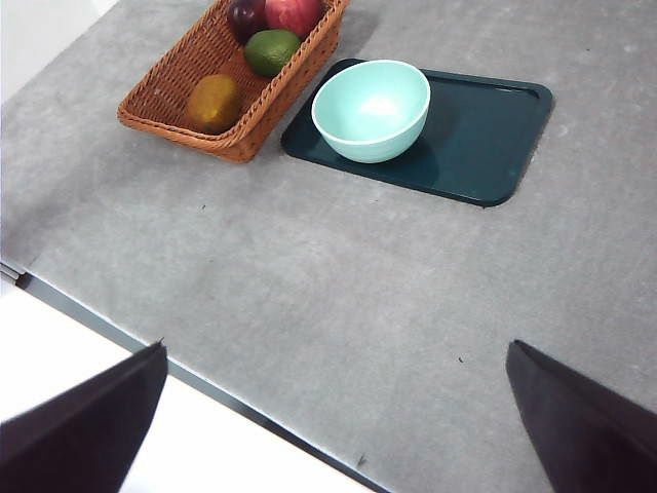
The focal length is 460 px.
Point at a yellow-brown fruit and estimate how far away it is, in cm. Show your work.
Pixel: (214, 101)
Edge pixels: (189, 97), (240, 109)
Apparent span = √((240 − 189)² + (109 − 97)²) = 52 px
True span ≈ 6.1 cm
Depth = focal length × true span ÷ apparent span = 460 × 6.1 ÷ 52 = 54.0 cm
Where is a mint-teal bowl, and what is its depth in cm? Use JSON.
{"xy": [370, 109], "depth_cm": 51.5}
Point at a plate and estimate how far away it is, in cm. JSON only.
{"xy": [482, 135], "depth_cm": 47.7}
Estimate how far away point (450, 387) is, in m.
0.36
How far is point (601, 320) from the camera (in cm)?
35.6
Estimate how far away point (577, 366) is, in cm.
34.3
